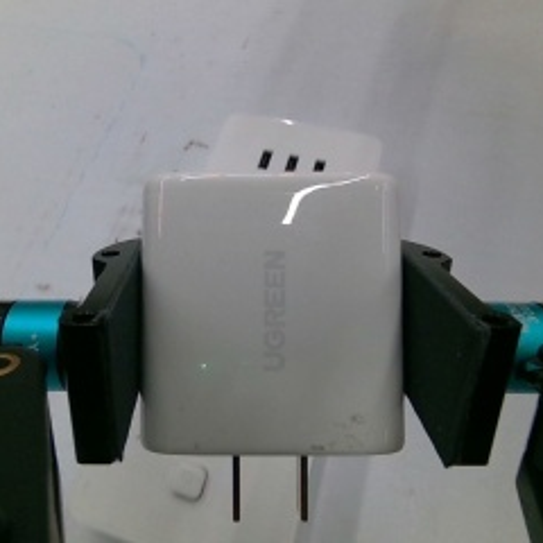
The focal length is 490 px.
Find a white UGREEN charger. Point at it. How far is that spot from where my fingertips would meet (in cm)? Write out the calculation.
Where the fingertips would meet: pixel (263, 304), depth ≈ 11.4 cm
White UGREEN charger: pixel (272, 250), depth ≈ 7.8 cm
Forward = object depth − fingertip depth = 7.8 − 11.4 = -3.6 cm
Right of the fingertips ≈ -0.2 cm
Down from the fingertips ≈ -1.1 cm
Total distance = √(forward² + right² + down²) = √((-3.6)² + (-0.2)² + (-1.1)²) = 3.8 cm
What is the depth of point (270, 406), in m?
0.076
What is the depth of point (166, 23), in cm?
36.1
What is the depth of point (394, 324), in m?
0.078
